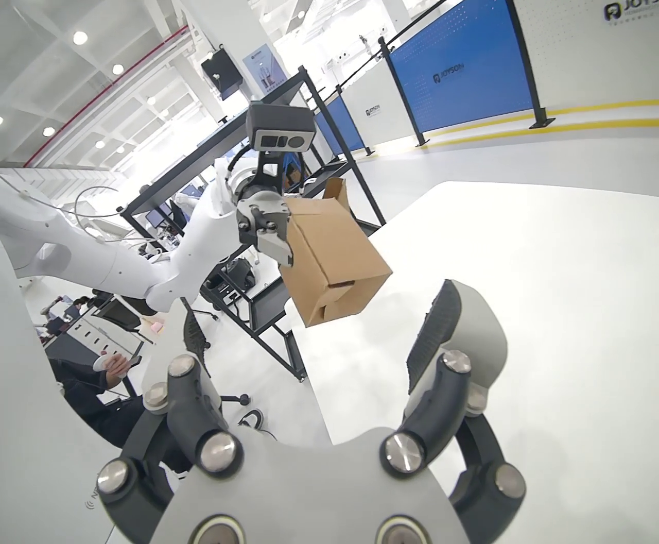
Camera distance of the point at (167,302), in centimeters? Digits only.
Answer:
49
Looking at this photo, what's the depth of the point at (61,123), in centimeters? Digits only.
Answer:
383
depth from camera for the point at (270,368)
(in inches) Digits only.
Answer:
58
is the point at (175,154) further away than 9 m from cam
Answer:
No.
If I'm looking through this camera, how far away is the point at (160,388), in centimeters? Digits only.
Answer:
8
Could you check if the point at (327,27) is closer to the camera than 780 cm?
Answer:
Yes.
